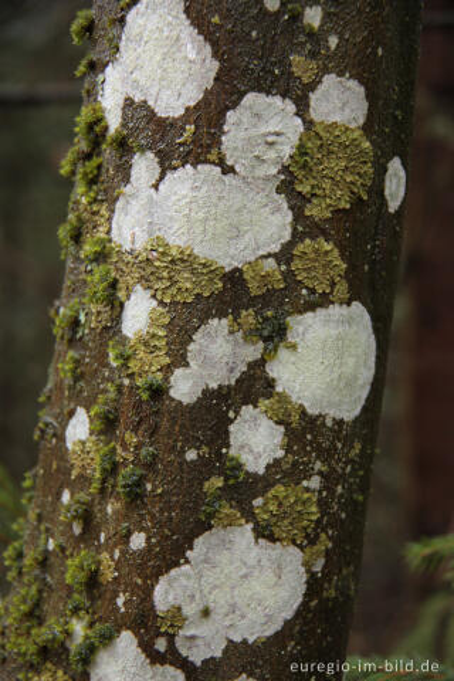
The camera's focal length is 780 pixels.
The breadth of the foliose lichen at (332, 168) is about 4.7 centimetres.
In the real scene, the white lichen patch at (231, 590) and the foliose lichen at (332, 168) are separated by 24.4 centimetres, point to point.
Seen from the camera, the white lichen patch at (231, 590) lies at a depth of 43.6 centimetres.
